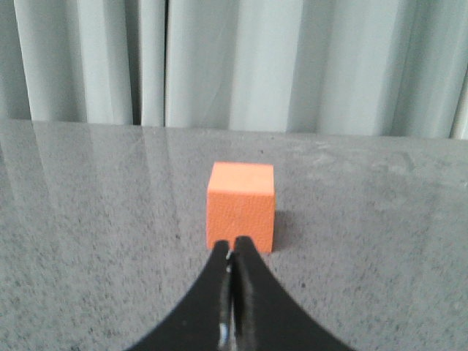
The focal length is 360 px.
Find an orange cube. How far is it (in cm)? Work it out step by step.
Position in the image: (241, 188)
Endpoints: (207, 205), (274, 208)
Apparent span = √((274 − 207)² + (208 − 205)²) = 67 px
Physical span ≈ 5.7 cm
Depth = focal length × physical span ÷ apparent span = 360 × 5.7 ÷ 67 = 30.6 cm
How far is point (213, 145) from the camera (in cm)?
59.2
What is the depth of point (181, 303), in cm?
7.7
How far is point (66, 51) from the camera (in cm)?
67.3
